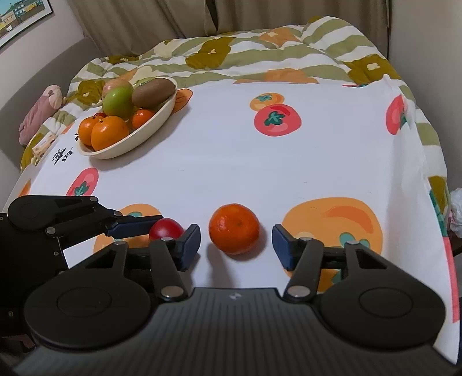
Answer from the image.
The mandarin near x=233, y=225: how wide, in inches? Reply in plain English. Measured across, the mandarin near x=233, y=225 comes to 1.5in.
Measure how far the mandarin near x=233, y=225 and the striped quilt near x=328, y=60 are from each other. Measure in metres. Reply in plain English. The 3D distance between the mandarin near x=233, y=225 and the striped quilt near x=328, y=60 comes to 0.708m.
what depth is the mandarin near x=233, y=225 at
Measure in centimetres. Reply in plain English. The camera sees the mandarin near x=233, y=225 at a depth of 15.5cm.
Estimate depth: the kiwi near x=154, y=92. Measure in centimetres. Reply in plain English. From the lens, the kiwi near x=154, y=92 is about 26.9cm away.
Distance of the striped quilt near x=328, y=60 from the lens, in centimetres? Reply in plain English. The striped quilt near x=328, y=60 sits 60.7cm from the camera.
